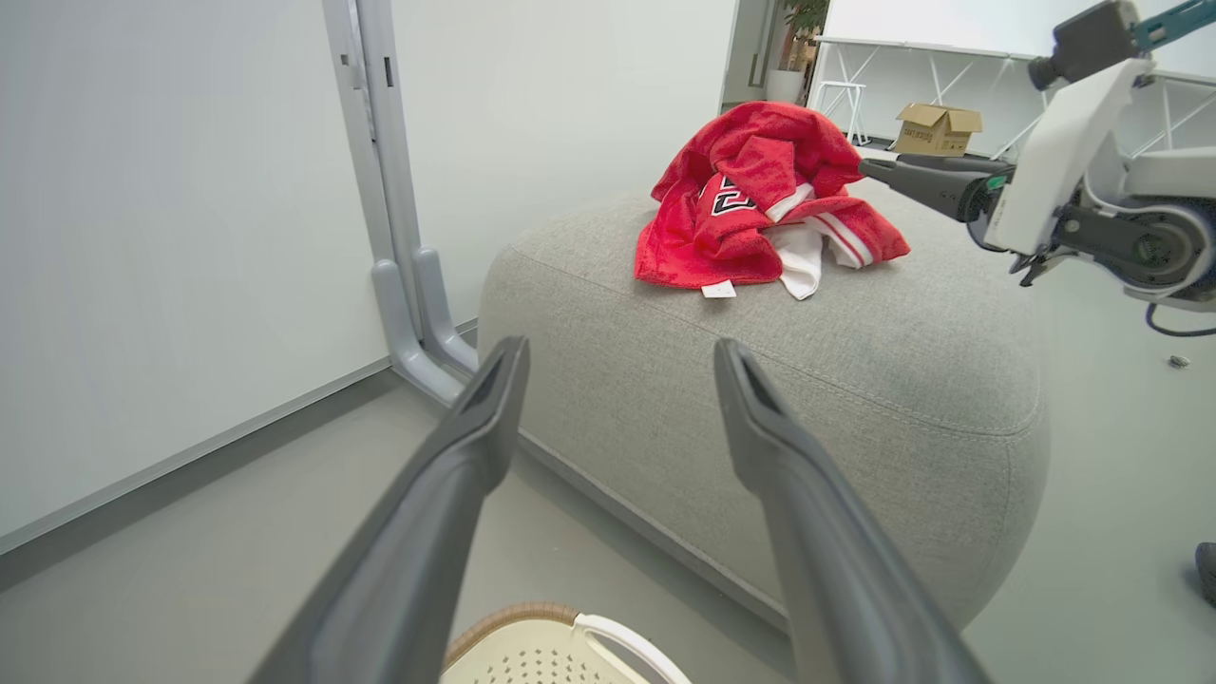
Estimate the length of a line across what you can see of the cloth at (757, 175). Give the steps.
Real size ≈ 15.8 cm
Opposite edges: (746, 104), (774, 279)
Apparent size = √((774 − 746)² + (279 − 104)²) = 177 px
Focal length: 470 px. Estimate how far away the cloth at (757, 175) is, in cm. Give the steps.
Depth = focal length × real size ÷ apparent size = 470 × 15.8 ÷ 177 = 42.0 cm
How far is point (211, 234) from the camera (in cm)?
49.8
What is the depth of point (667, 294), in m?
0.419
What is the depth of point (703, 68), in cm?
117.3
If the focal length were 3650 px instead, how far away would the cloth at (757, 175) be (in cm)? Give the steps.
Depth = focal length × real size ÷ apparent size = 3650 × 15.8 ÷ 177 = 325.8 cm
